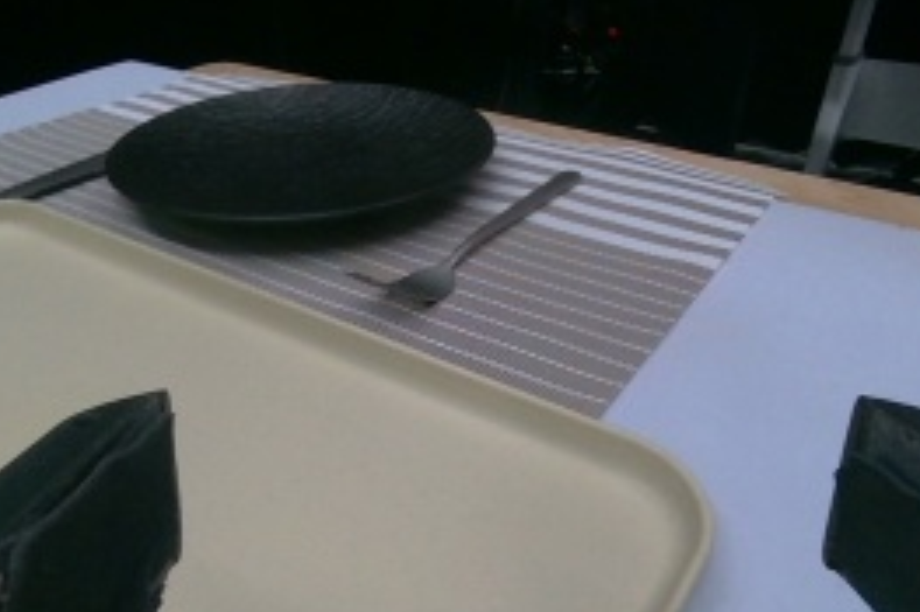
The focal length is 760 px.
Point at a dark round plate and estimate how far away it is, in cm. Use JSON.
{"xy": [320, 152], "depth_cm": 43.7}
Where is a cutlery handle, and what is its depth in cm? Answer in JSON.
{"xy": [568, 176], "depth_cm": 41.2}
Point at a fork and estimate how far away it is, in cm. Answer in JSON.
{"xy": [425, 288], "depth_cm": 32.6}
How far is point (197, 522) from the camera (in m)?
0.221
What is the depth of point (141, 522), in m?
0.080
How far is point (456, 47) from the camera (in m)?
1.494
